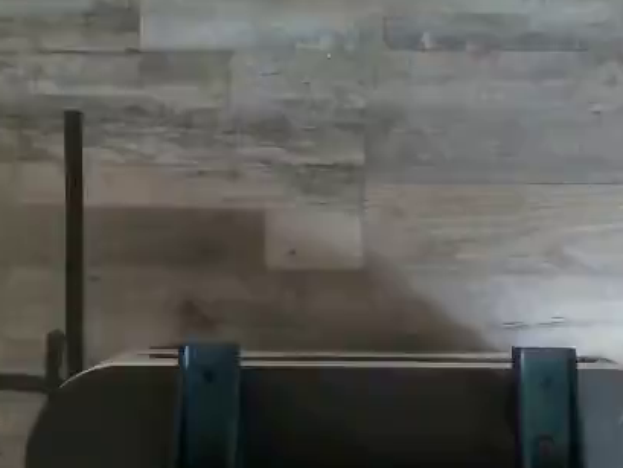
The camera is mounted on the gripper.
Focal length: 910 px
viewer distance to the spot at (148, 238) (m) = 0.997
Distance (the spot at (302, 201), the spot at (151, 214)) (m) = 0.165
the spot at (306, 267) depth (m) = 0.993
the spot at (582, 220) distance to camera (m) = 0.987
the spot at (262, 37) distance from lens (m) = 0.994
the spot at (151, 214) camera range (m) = 0.997
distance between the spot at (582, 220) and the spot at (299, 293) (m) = 0.314
